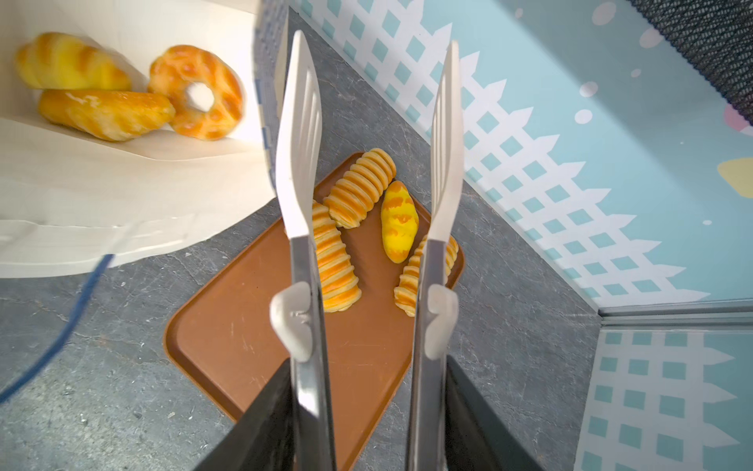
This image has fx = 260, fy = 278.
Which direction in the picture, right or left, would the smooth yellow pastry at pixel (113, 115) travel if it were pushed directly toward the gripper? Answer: right
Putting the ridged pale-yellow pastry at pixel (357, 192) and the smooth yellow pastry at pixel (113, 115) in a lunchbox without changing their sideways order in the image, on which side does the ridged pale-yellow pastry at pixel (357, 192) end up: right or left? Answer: right
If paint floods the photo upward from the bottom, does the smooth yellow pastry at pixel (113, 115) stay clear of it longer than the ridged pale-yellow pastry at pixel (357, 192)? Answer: yes
